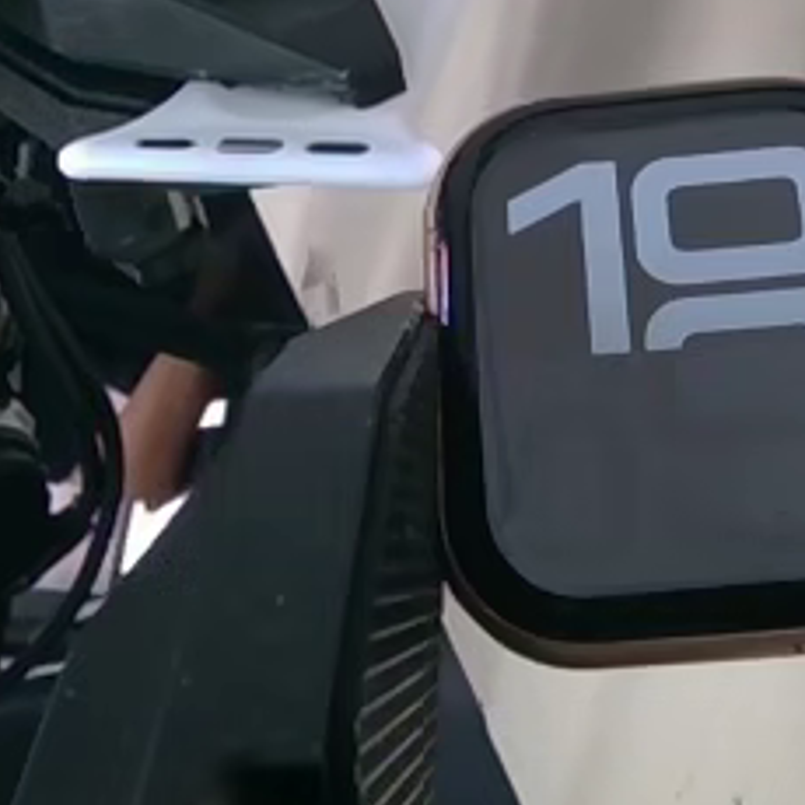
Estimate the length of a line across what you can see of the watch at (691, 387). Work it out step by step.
True size ≈ 4.0 cm
Endpoints: (669, 87), (712, 660)
Apparent size = sqrt((712 - 669)^2 + (660 - 87)^2) = 575 px
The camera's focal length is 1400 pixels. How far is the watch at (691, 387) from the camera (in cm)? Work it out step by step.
Distance from the camera = focal length * true size / apparent size = 1400 * 4.0 / 575 = 9.7 cm
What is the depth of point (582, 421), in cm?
9.1
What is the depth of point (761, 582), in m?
0.09
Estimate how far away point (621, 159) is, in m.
0.10
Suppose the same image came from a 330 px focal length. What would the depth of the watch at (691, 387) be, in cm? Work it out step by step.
Distance from the camera = focal length * true size / apparent size = 330 * 4.0 / 575 = 2.3 cm
